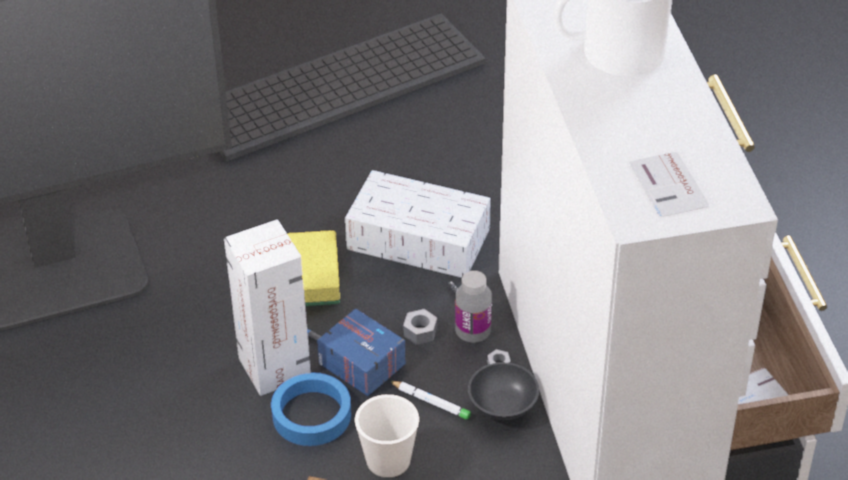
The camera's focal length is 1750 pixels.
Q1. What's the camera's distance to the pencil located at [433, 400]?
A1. 217 cm

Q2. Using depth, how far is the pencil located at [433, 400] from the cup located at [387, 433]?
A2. 8 cm

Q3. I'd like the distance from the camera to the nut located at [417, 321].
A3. 226 cm

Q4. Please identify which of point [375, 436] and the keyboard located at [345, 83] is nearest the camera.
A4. point [375, 436]

